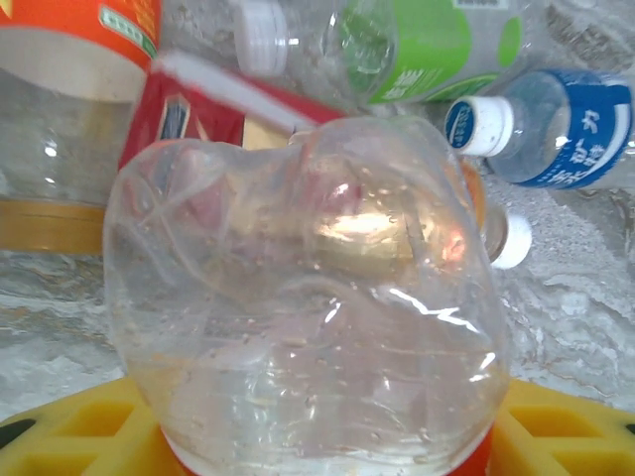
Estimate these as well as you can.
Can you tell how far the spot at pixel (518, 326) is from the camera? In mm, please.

Roughly 235 mm

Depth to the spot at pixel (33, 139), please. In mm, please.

Roughly 171 mm

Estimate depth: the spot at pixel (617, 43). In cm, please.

Roughly 30.3 cm

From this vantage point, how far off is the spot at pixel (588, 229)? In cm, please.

Roughly 26.5 cm

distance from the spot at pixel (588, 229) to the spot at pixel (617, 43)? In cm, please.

Roughly 16.0 cm

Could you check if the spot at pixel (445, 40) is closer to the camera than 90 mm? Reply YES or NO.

NO

